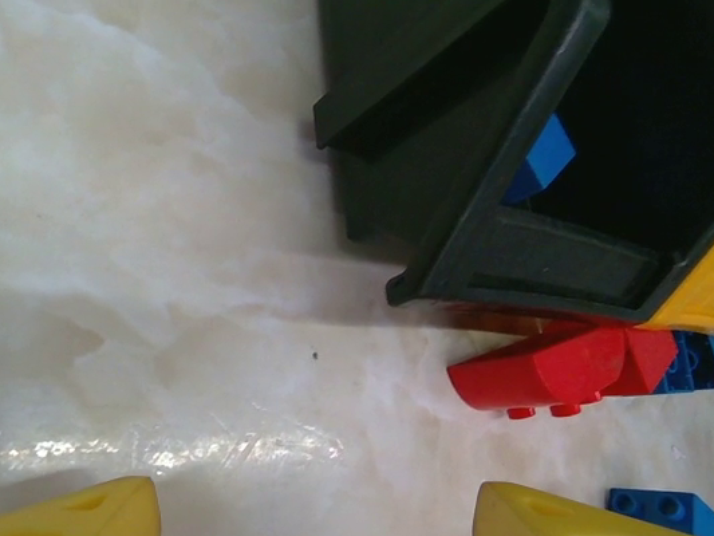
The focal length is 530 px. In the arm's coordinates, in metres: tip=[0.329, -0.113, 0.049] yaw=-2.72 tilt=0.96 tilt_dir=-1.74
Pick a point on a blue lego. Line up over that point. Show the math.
Blue lego: at (679, 511)
Spot straight below the gripper: (221, 497)
Error right in the image ≈ 0.178 m
Error up in the image ≈ -0.009 m
Image right, in the arm's axes = (cos(yaw), sin(yaw)) = (cos(-2.72), sin(-2.72)) = (-0.912, -0.409)
Image up, in the arm's axes = (-sin(yaw), cos(yaw)) = (0.409, -0.912)
Move = error right · image right + error up · image up = 0.178 · (-0.912, -0.409) + (-0.009) · (0.409, -0.912) = (-0.166, -0.065) m
Goal = tip + move = (0.329, -0.113) + (-0.166, -0.065) = (0.163, -0.178) m
Length of the move = √((-0.166)² + (-0.065)²) = 0.178 m
Lined up before the move (within 0.02 m)? 0.178 ≥ 0.02, so no
